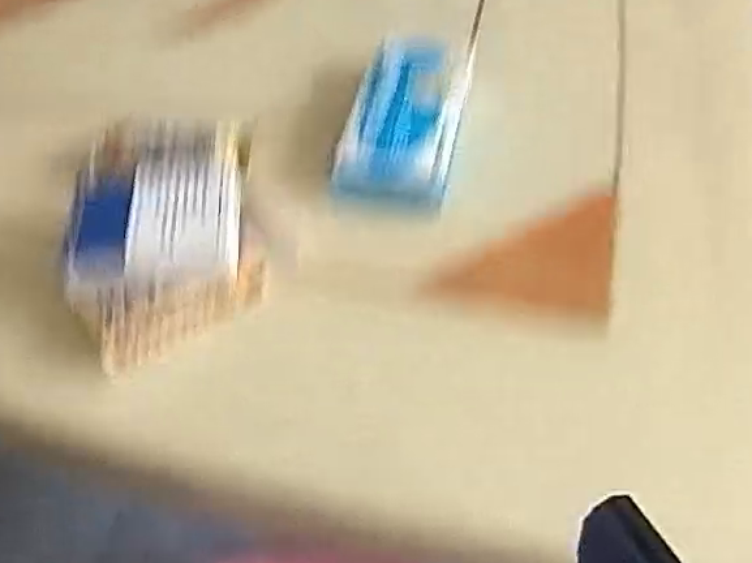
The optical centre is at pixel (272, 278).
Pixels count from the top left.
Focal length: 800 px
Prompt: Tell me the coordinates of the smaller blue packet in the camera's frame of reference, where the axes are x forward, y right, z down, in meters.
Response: (0.435, 0.076, -0.090)

